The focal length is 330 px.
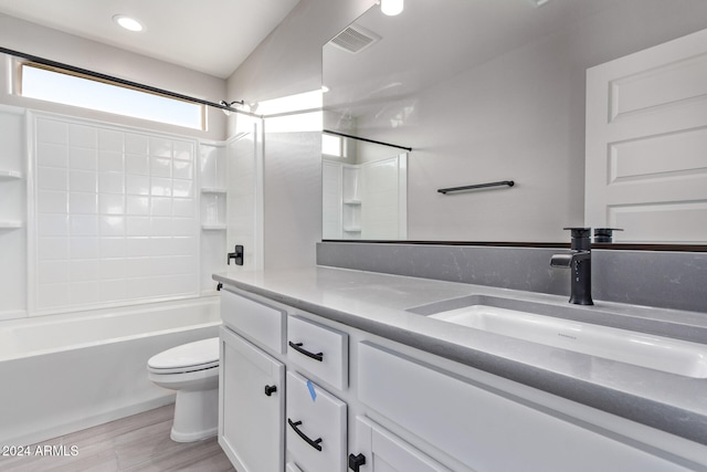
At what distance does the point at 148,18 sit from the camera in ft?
7.54

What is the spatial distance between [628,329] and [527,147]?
23.7 inches

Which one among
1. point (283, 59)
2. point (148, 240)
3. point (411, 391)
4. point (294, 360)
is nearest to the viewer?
point (411, 391)

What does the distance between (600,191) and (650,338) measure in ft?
1.39

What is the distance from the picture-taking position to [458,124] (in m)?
1.27

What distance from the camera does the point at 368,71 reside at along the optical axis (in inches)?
67.3

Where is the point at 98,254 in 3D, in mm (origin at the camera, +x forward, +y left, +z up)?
(2621, 1994, -147)

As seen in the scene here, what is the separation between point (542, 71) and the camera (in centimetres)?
103

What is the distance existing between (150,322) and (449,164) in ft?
8.86

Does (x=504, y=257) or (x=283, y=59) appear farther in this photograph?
(x=283, y=59)

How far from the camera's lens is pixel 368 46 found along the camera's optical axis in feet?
5.56

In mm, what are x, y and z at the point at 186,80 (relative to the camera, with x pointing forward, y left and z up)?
(3016, 1508, 1403)

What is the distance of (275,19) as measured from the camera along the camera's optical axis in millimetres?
2324

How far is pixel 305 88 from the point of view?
212cm

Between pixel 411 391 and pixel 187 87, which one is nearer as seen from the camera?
pixel 411 391

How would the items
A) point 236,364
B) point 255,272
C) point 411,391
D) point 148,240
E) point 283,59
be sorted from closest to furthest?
point 411,391 → point 236,364 → point 255,272 → point 283,59 → point 148,240

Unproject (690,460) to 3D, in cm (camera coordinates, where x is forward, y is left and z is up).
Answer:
(35, -35, -23)

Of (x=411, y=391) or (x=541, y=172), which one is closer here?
(x=411, y=391)

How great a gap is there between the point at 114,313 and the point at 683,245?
129 inches

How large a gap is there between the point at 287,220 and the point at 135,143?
1.60 meters

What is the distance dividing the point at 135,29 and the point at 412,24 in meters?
2.15

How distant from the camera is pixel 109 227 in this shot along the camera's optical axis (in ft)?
8.75

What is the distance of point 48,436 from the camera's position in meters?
1.79
